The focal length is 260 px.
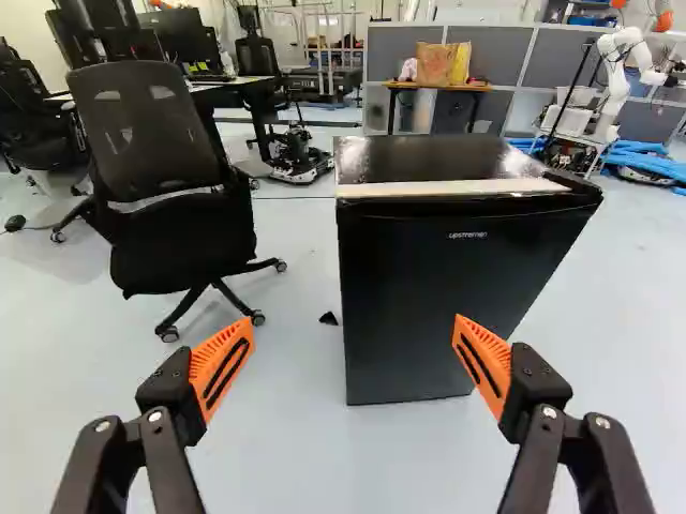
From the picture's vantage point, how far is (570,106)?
218.7cm

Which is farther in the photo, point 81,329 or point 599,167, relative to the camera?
point 599,167

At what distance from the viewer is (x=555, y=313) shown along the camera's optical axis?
49.32 inches

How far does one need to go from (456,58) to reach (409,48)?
0.632 m

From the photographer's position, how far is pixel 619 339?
1133mm

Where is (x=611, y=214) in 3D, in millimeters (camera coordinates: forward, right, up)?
(1989, 2052, 419)

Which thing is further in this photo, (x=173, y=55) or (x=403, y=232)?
(x=173, y=55)

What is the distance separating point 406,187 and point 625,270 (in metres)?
1.857

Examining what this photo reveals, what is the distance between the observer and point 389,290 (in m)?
0.539

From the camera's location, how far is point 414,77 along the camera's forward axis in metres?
2.470

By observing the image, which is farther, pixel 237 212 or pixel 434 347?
pixel 237 212

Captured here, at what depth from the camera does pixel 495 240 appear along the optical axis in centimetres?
47.4

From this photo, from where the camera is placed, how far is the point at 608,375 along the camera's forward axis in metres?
1.011

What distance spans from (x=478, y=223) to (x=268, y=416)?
930 mm

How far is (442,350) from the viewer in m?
0.718

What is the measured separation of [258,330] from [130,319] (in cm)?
67.0

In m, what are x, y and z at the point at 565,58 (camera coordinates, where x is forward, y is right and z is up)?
(2.381, 2.048, 2.021)
